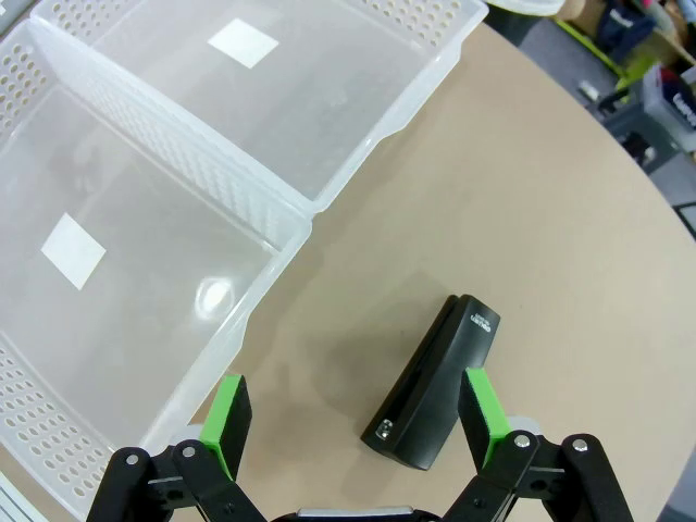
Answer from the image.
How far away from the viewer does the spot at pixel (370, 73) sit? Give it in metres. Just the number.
0.289
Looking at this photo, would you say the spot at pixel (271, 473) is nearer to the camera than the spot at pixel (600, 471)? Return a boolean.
false
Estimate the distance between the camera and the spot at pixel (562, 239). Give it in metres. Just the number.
0.298
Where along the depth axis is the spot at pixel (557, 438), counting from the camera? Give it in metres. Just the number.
0.273
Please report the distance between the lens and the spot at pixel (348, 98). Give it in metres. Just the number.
0.282
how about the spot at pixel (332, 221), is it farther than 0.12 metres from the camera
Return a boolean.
true
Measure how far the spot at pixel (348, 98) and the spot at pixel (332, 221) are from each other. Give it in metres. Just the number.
0.098
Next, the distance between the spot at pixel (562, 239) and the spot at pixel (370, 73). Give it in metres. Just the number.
0.209
